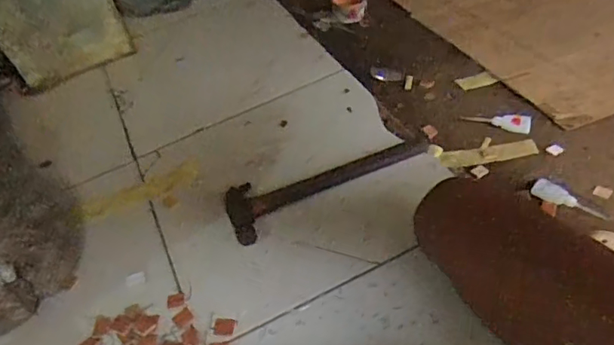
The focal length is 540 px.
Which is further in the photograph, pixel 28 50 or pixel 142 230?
pixel 28 50

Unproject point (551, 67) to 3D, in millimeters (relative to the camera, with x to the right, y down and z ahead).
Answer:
(473, -203, 1045)

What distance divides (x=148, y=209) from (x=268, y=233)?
200mm

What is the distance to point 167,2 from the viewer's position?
4.294ft

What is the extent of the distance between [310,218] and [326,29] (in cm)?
74.0

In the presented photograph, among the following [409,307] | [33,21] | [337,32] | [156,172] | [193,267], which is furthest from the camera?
[337,32]

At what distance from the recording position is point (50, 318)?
0.69 metres

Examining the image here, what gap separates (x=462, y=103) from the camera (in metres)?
1.01

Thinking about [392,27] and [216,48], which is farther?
[392,27]

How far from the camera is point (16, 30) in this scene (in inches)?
40.14

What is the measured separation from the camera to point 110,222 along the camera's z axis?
2.603 ft

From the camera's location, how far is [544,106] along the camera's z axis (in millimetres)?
981

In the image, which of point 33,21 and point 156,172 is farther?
point 33,21

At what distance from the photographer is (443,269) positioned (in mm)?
612

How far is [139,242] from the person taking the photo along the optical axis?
0.76 metres

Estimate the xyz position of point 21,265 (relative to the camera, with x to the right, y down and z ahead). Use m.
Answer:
(-0.332, 0.108, 0.629)

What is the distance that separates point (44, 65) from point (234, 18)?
0.39 meters

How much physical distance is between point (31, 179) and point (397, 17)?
890mm

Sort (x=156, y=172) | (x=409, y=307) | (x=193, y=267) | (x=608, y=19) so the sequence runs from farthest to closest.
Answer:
1. (x=608, y=19)
2. (x=156, y=172)
3. (x=193, y=267)
4. (x=409, y=307)

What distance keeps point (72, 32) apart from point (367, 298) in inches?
31.59

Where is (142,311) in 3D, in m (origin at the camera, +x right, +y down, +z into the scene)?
(-0.206, 0.174, 0.677)

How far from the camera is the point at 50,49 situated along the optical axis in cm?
106.4

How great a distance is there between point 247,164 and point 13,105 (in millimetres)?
560
